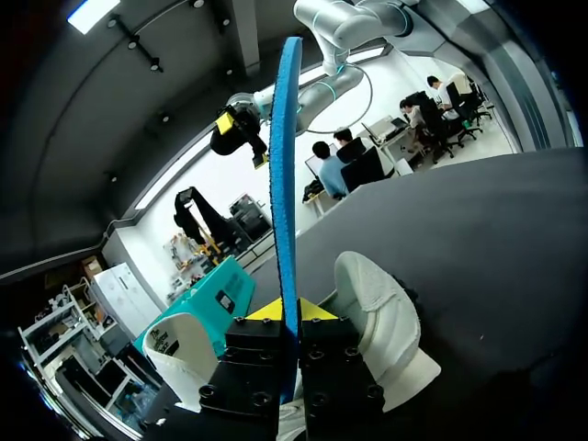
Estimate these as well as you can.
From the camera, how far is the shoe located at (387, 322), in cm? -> 8.7
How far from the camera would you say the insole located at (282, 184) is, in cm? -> 7.5
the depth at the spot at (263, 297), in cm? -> 50.5
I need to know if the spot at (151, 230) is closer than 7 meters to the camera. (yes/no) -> yes
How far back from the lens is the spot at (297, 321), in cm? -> 8.7
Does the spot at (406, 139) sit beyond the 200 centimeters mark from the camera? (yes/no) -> yes
